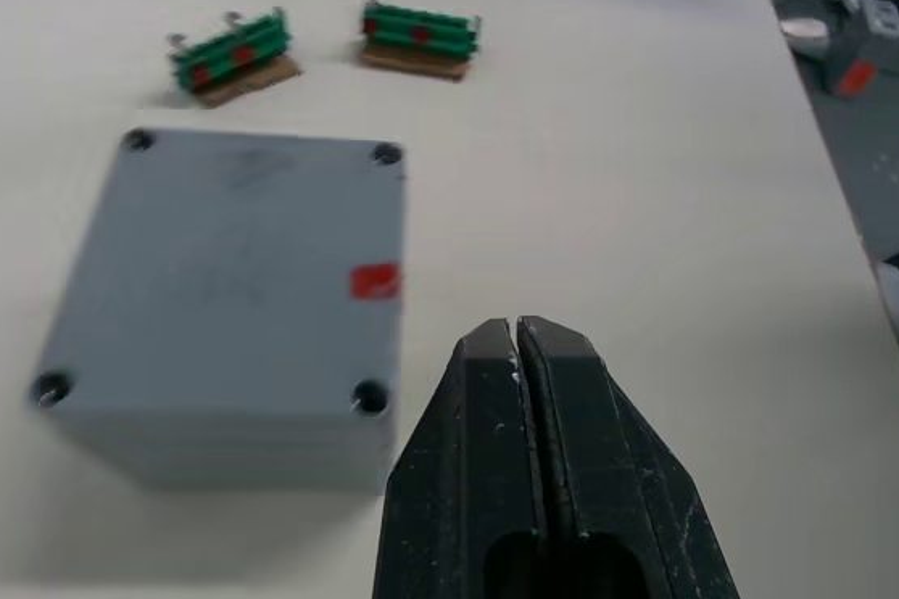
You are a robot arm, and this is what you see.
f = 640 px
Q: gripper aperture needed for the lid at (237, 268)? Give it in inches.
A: It measures about 2.7 inches.
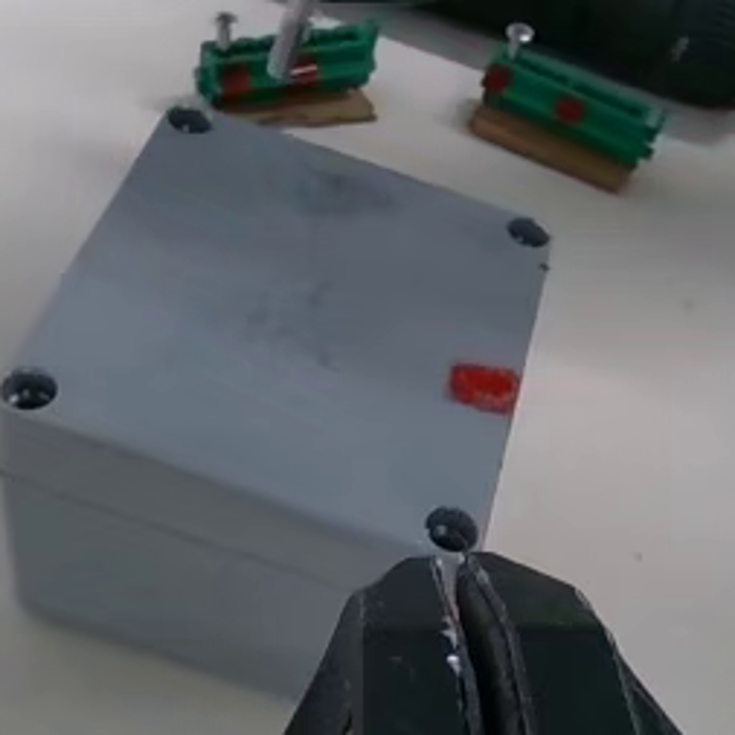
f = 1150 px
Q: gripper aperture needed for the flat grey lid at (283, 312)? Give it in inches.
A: It measures about 2.6 inches.
